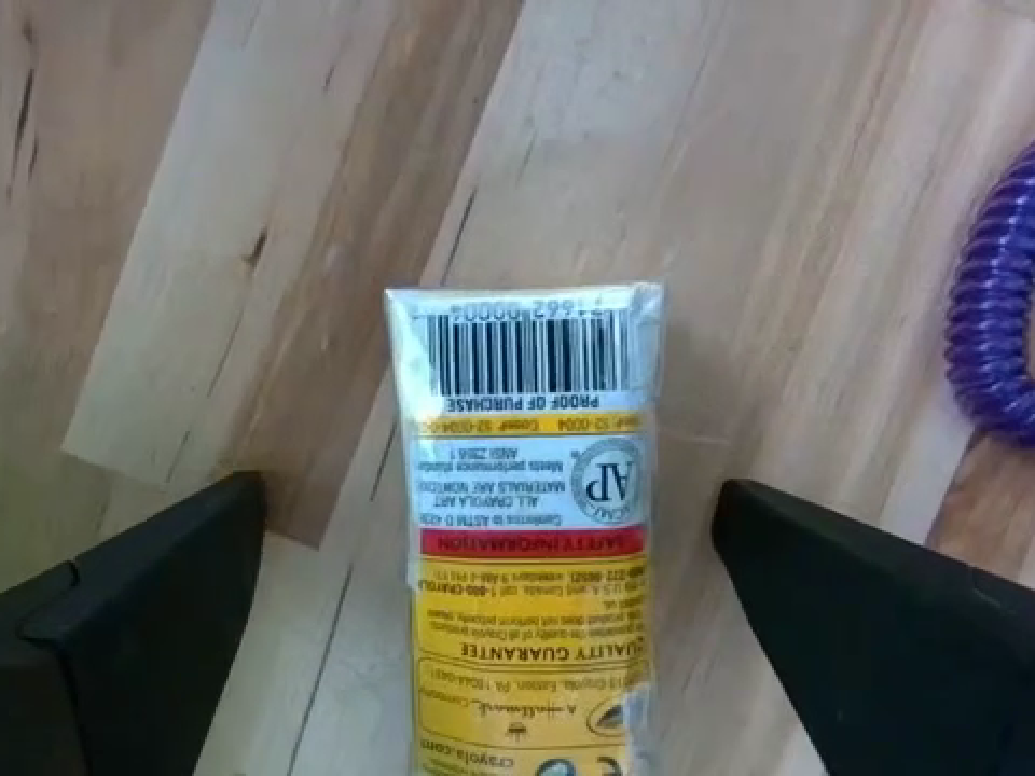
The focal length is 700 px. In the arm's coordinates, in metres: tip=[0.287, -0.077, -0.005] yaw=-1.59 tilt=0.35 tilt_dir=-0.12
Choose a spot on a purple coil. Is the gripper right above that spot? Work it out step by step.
Purple coil: pixel (990, 302)
Spot straight below the gripper: (491, 514)
Gap right in the image ≈ 0.065 m
Gap up in the image ≈ 0.030 m
Image right, in the arm's axes = (cos(yaw), sin(yaw)) = (cos(-1.59), sin(-1.59)) = (-0.019, -1.000)
Image up, in the arm's axes = (-sin(yaw), cos(yaw)) = (1.000, -0.019)
Move = gap right · image right + gap up · image up = 0.065 · (-0.019, -1.000) + 0.030 · (1.000, -0.019) = (0.029, -0.066) m
Goal = tip + move = (0.287, -0.077) + (0.029, -0.066) = (0.316, -0.143) m
Distance to move = √(0.029² + (-0.066)²) = 0.072 m
Lined up (within 0.02 m)? 0.072 ≥ 0.02, so no
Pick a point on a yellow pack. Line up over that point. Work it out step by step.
Yellow pack: pixel (529, 537)
Spot straight below the gripper: (491, 514)
Gap right in the image ≈ 0.001 m
Gap up in the image ≈ 0.001 m
Image right, in the arm's axes = (cos(yaw), sin(yaw)) = (cos(-1.59), sin(-1.59)) = (-0.019, -1.000)
Image up, in the arm's axes = (-sin(yaw), cos(yaw)) = (1.000, -0.019)
Move = gap right · image right + gap up · image up = 0.001 · (-0.019, -1.000) + 0.001 · (1.000, -0.019) = (0.001, -0.001) m
Goal = tip + move = (0.287, -0.077) + (0.001, -0.001) = (0.288, -0.078) m
Distance to move = √(0.001² + (-0.001)²) = 0.001 m
Lined up to begin with (within 0.02 m)? 0.001 < 0.02, so yes
